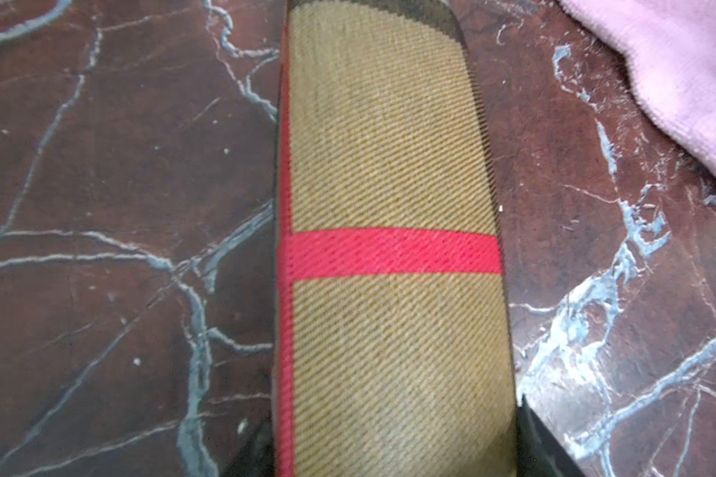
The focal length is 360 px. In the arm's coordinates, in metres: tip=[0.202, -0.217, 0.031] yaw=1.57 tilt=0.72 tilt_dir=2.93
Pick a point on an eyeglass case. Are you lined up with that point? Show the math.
Eyeglass case: at (387, 163)
Where the gripper would land if it went straight down: (399, 420)
Gap right in the picture ≈ -0.008 m
Gap up in the picture ≈ 0.054 m
Picture right, in the arm's axes = (cos(yaw), sin(yaw)) = (cos(1.57), sin(1.57)) = (0.001, 1.000)
Picture up, in the arm's axes = (-sin(yaw), cos(yaw)) = (-1.000, 0.001)
Move = gap right × picture right + gap up × picture up = -0.008 × (0.001, 1.000) + 0.054 × (-1.000, 0.001) = (-0.054, -0.008) m
Goal = tip + move = (0.202, -0.217) + (-0.054, -0.008) = (0.148, -0.225) m
Length of the move = √((-0.054)² + (-0.008)²) = 0.055 m
Lined up (within 0.02 m)? 0.055 ≥ 0.02, so no
